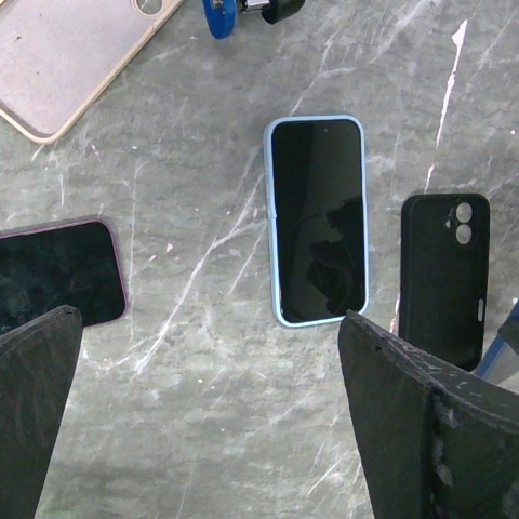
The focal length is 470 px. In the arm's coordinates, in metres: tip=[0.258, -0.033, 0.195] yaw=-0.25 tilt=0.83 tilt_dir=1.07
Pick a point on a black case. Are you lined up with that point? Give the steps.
Black case: at (443, 276)
Spot straight below the gripper: (149, 264)
Error right in the image ≈ 0.240 m
Error up in the image ≈ -0.013 m
Image right, in the arm's axes = (cos(yaw), sin(yaw)) = (cos(-0.25), sin(-0.25)) = (0.969, -0.247)
Image up, in the arm's axes = (-sin(yaw), cos(yaw)) = (0.247, 0.969)
Move = error right * image right + error up * image up = 0.240 * (0.969, -0.247) + (-0.013) * (0.247, 0.969) = (0.229, -0.072) m
Goal = tip + move = (0.258, -0.033) + (0.229, -0.072) = (0.487, -0.105) m
Distance to move = sqrt(0.229^2 + (-0.072)^2) = 0.240 m
Lined up (within 0.02 m)? 0.240 >= 0.02, so no
